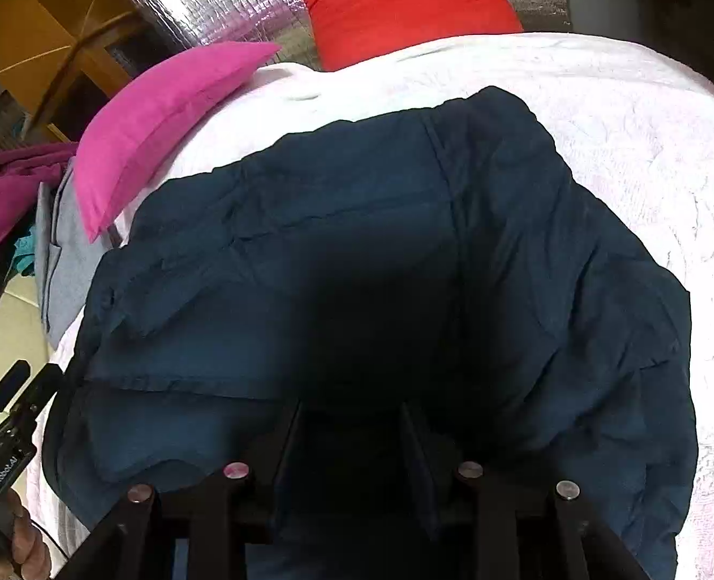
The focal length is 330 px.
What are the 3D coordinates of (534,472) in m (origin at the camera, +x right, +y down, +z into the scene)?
(0.061, 0.060, 0.087)

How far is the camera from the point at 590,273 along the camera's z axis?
0.359 feet

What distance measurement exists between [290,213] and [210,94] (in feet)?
1.167

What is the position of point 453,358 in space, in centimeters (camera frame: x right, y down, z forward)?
(3.7, 2.5, 12.0)

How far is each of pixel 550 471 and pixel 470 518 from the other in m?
0.045

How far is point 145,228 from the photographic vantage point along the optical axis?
0.746 ft

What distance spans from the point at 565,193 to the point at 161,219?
26.4 centimetres

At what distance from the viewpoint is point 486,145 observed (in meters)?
0.158

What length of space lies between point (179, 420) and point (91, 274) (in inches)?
22.00

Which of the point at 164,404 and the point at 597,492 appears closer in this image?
the point at 597,492

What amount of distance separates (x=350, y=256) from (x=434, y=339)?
54 millimetres

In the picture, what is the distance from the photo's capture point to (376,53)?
1.503 ft

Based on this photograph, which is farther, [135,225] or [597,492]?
[135,225]

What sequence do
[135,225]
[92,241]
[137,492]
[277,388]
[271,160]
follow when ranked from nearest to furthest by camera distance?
[137,492] < [277,388] < [271,160] < [135,225] < [92,241]

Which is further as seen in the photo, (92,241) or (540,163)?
(92,241)

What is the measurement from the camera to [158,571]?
0.145 ft

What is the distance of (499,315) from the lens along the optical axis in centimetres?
11.6

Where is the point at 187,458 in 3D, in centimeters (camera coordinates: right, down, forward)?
(-7.6, 7.4, 12.0)

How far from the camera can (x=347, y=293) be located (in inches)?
5.61

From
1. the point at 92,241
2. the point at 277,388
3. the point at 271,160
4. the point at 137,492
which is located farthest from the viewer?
the point at 92,241

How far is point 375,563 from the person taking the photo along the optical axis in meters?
0.084

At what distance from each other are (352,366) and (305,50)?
0.878 metres

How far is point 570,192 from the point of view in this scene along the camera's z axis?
0.134 m
